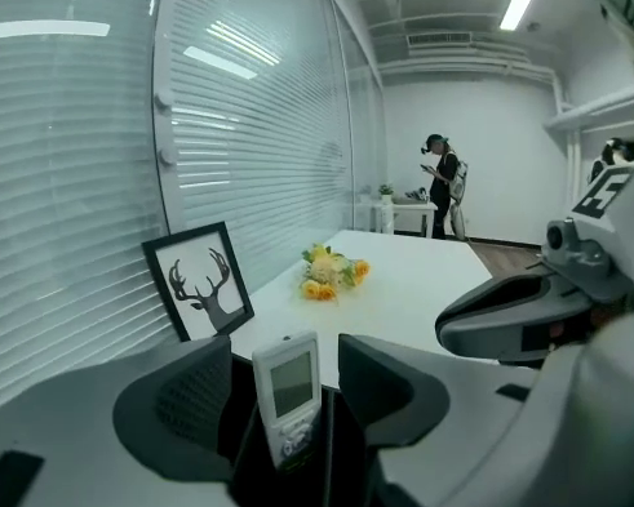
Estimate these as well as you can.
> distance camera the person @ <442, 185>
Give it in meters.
1.853 m
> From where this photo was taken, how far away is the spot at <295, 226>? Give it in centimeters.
62.8 cm
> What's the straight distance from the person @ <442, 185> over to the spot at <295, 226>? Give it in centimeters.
195.0 cm
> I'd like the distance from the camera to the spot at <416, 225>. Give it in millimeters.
2931 mm
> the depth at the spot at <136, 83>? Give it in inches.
6.2 in
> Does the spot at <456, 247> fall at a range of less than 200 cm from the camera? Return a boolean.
True
